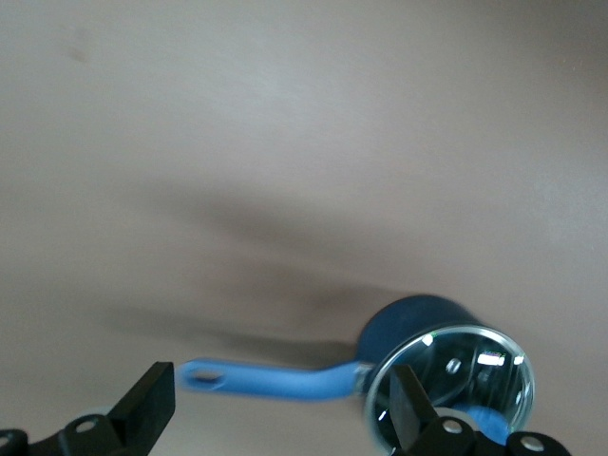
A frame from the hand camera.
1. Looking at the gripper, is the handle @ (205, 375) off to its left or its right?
To center on the handle @ (205, 375), the arm must translate left.
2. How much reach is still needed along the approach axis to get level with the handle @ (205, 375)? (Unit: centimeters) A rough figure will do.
The forward distance from the fingertips along the tool axis to the handle @ (205, 375) is 15 cm.
